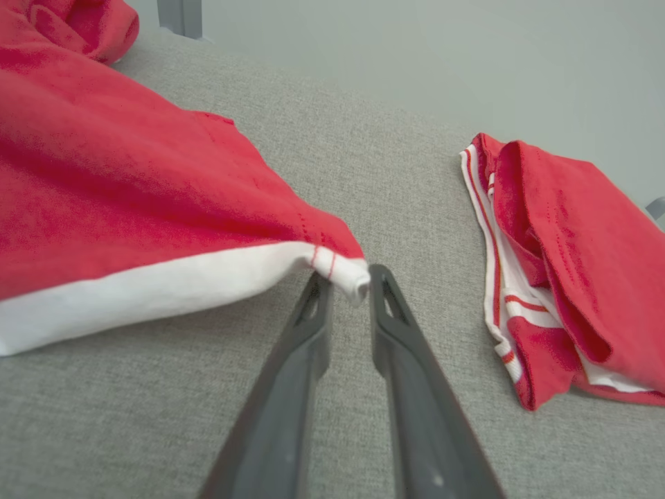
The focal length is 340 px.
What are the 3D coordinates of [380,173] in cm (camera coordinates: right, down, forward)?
(3.1, -4.8, 21.8)

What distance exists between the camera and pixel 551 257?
16.4cm

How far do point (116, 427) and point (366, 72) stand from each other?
23.25 inches

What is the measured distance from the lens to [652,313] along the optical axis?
16.7 centimetres

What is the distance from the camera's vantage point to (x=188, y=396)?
116 millimetres

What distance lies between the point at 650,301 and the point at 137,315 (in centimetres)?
23.5

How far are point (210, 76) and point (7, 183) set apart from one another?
0.161 m

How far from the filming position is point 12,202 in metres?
0.119

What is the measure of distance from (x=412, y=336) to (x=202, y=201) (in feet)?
0.277

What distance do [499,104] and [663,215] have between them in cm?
43.7

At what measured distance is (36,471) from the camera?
0.311 ft

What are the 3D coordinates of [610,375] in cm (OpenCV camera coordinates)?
(11.8, 5.4, 14.0)

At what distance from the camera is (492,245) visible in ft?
0.649

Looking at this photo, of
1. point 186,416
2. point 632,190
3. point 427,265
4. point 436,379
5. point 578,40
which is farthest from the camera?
point 632,190

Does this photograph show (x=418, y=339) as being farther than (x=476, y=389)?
No

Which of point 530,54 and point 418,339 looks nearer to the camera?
point 418,339

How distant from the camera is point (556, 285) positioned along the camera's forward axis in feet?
0.521

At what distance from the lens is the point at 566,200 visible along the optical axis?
189 mm

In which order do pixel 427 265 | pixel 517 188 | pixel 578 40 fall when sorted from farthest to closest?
pixel 578 40, pixel 517 188, pixel 427 265

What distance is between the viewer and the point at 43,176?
0.120 metres

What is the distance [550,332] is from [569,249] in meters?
0.047

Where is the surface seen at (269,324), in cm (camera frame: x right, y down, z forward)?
(-2.5, 3.0, 13.7)

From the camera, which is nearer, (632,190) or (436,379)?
(436,379)
